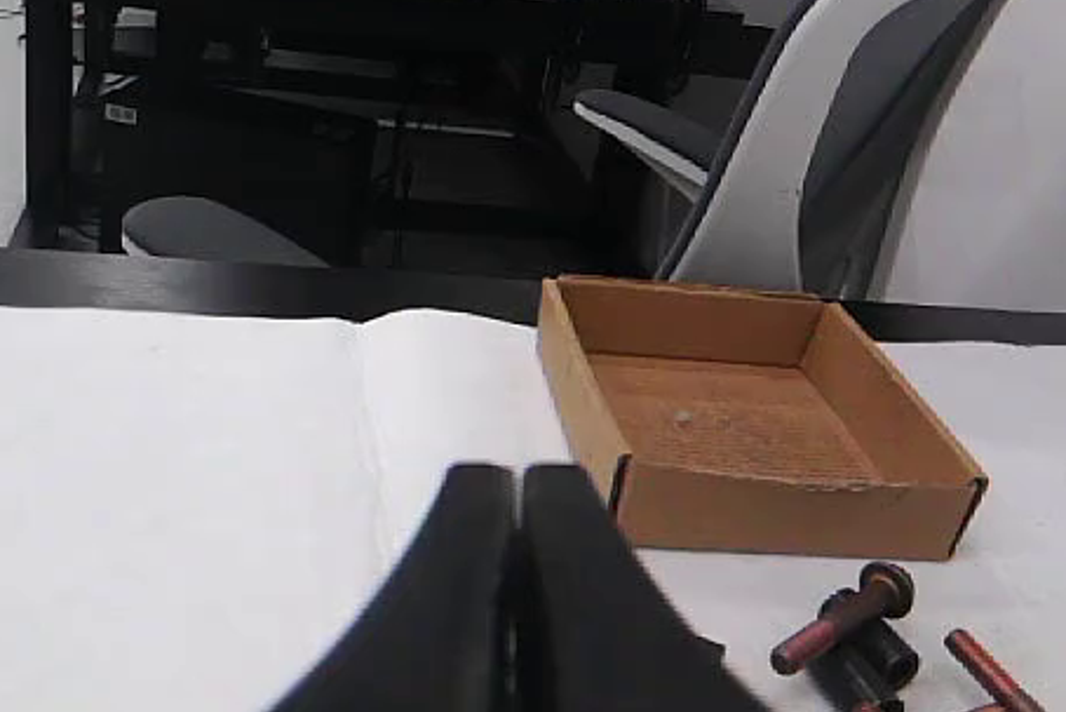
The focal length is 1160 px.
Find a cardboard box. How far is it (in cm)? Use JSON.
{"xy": [736, 419], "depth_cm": 54.8}
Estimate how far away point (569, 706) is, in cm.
7.5
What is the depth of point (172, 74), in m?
1.967
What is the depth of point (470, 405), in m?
0.521
